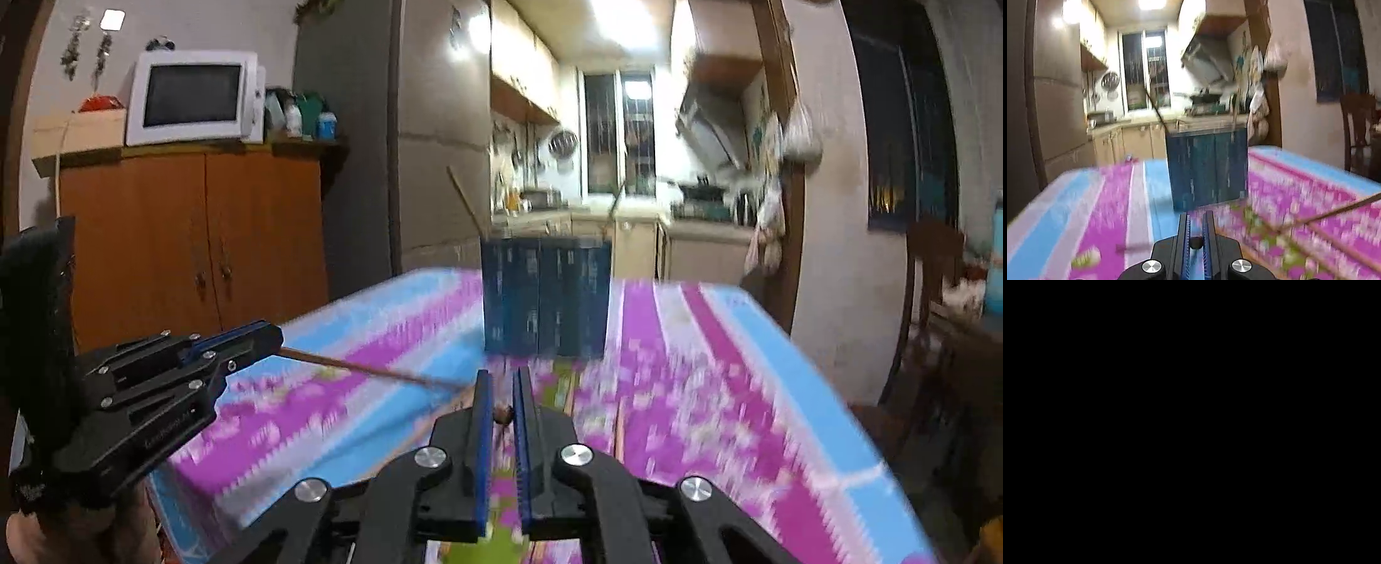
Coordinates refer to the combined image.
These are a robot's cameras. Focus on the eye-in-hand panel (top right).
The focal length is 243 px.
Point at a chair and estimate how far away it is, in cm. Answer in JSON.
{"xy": [1359, 131], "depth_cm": 172.7}
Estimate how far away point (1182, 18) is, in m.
2.808
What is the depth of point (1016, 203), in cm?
83.3
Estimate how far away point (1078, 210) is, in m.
0.436
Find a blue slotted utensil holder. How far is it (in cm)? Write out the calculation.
Pixel: (1208, 170)
Edges: (1169, 171), (1247, 164)
Size in the image = √((1247 - 1169)² + (171 - 164)²) = 78 px
Real size ≈ 13.8 cm
Distance from the camera = focal length × real size / size in the image = 243 × 13.8 / 78 = 43.0 cm
